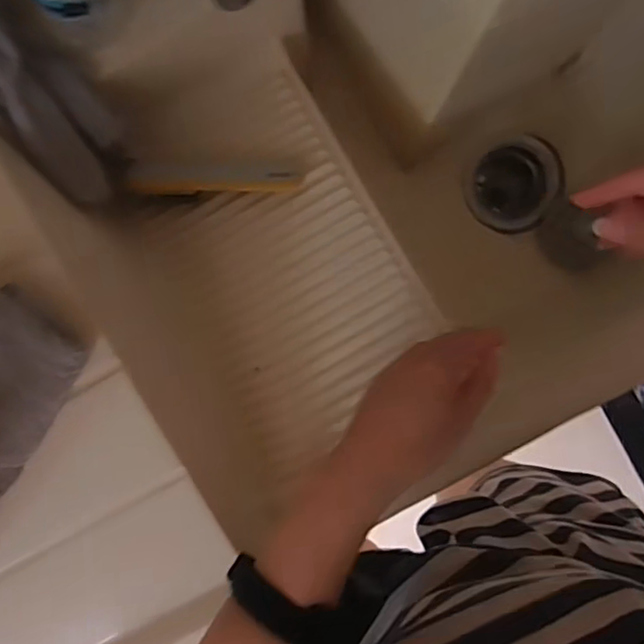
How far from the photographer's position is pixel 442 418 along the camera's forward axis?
0.366 metres

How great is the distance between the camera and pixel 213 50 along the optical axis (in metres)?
0.538

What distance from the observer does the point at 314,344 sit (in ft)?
1.778

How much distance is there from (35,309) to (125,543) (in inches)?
7.72

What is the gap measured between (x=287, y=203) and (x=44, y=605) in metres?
0.415

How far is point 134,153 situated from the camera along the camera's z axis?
532 mm

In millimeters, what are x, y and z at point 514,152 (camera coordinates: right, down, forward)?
(225, -195, 755)

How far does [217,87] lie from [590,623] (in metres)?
0.496

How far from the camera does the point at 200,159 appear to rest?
55.6 centimetres

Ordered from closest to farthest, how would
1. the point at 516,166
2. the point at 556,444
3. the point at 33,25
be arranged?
the point at 33,25
the point at 516,166
the point at 556,444

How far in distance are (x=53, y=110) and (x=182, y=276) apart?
167 mm

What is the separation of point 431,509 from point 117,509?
30.3cm

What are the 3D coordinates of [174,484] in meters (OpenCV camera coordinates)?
(-0.117, 0.128, 0.441)

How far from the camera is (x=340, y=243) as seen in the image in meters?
0.561

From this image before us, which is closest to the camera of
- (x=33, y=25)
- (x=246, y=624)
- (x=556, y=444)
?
(x=246, y=624)

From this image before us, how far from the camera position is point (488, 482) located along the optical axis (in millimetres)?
693

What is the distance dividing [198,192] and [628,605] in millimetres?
460

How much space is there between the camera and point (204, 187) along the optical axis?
560 millimetres

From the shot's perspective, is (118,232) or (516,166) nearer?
(118,232)

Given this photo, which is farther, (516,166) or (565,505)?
(516,166)

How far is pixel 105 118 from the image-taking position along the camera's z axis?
1.691 feet

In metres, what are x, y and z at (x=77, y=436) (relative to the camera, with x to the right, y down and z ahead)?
(-0.192, 0.090, 0.435)

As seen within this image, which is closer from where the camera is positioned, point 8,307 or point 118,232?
point 8,307
